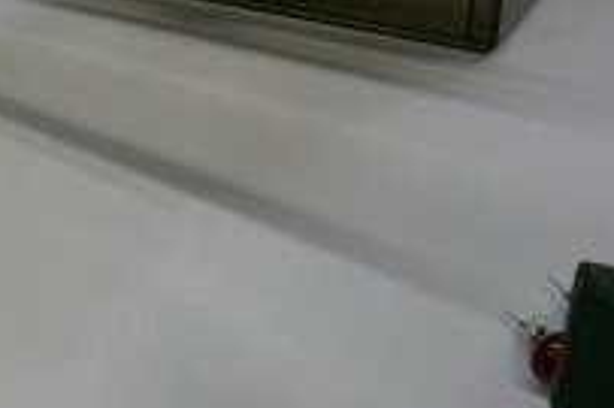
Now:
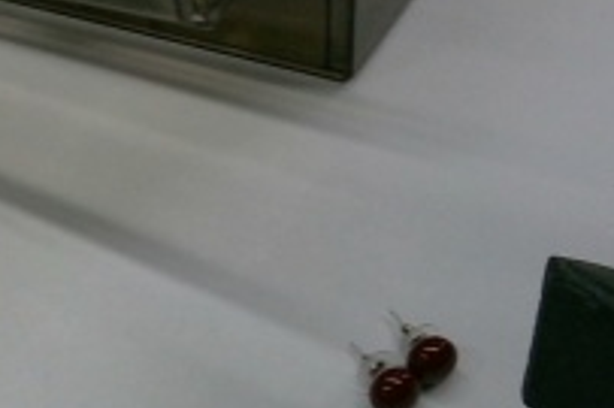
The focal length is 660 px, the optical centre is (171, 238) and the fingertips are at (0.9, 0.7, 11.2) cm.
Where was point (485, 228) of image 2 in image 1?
out of view
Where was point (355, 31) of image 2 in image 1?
out of view
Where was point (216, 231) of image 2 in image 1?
[351, 197]
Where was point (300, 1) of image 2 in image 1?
out of view
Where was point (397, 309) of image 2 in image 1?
[556, 276]
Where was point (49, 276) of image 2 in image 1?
[176, 239]
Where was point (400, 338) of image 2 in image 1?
[560, 306]
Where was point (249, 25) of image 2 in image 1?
[383, 0]
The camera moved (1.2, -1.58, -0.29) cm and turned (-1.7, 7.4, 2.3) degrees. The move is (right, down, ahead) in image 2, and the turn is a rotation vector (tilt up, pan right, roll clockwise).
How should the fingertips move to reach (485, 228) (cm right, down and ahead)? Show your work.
In image 1: out of view, so can't triangulate
Estimated depth ≈ 17.2 cm
Right of the camera = (x - centre x) * depth / focal length = (485 - 171) * 17.2 / 660 = 8.2 cm
Down from the camera = (y - centre y) * depth / focal length = (228 - 238) * 17.2 / 660 = -0.3 cm
From the fingertips = (right, down, depth) - fingertips = (8.2, -0.3, 17.2) - (0.9, 0.7, 11.2) = (7.3, -1.0, 6.0) cm
Would the fingertips close on that exact spot? no
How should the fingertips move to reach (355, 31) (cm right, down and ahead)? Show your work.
In image 1: out of view, so can't triangulate
Estimated depth ≈ 20.3 cm
Right of the camera = (x - centre x) * depth / focal length = (355 - 171) * 20.3 / 660 = 5.7 cm
Down from the camera = (y - centre y) * depth / focal length = (31 - 238) * 20.3 / 660 = -6.4 cm
From the fingertips = (right, down, depth) - fingertips = (5.7, -6.4, 20.3) - (0.9, 0.7, 11.2) = (4.8, -7.1, 9.1) cm
Would the fingertips close on that exact spot? no
